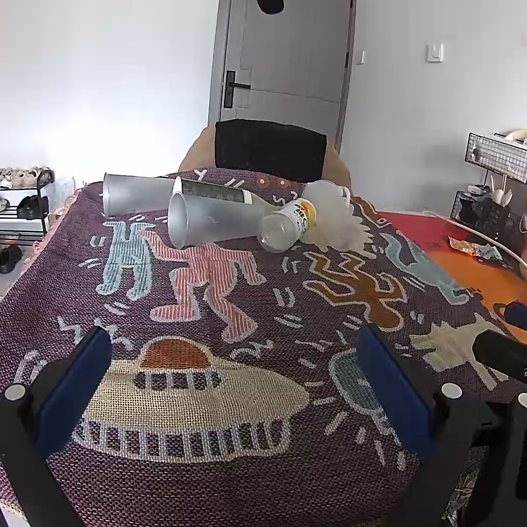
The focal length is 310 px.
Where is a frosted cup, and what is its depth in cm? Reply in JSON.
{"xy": [125, 194], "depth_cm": 54.2}
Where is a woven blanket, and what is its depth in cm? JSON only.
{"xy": [233, 420], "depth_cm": 22.0}
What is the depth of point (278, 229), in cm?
46.5
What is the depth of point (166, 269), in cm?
41.6
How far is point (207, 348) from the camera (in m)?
0.292
